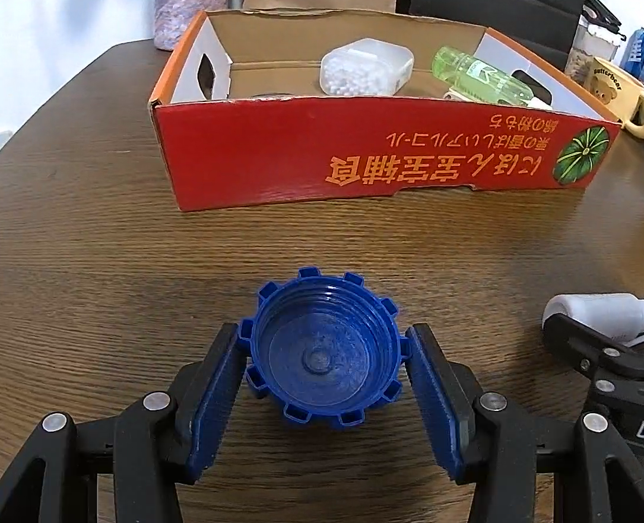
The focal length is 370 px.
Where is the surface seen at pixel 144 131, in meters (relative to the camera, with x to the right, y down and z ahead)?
(-0.143, -0.102, 0.255)

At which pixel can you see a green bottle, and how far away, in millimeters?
(481, 79), 232 millimeters

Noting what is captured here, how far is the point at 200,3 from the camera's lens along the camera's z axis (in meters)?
0.343

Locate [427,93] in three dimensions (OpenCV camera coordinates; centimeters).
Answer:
(10.6, -16.7, 32.8)

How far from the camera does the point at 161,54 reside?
0.379 m

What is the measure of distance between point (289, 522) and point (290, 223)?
147 mm

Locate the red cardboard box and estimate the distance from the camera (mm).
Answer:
(374,162), 193 mm

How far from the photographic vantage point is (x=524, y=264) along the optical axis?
0.190 metres

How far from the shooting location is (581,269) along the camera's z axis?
7.51 inches

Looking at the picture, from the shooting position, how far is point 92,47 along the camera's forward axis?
0.443 metres

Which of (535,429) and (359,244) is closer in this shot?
(535,429)

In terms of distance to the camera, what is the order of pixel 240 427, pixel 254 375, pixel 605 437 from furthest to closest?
pixel 240 427, pixel 254 375, pixel 605 437

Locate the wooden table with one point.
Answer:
(60,275)

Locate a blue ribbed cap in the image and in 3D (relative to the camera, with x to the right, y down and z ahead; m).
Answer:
[324, 346], at (0.001, 0.029, 0.121)

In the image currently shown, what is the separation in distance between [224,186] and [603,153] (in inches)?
11.14

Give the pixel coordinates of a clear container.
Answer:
(365, 67)

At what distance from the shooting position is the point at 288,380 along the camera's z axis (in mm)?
112

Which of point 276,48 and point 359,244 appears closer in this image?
point 359,244

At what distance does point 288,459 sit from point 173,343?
70 millimetres

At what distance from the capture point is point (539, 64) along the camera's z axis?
10.72 inches

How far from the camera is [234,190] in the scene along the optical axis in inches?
7.57

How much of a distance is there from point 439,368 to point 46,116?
1.337 feet
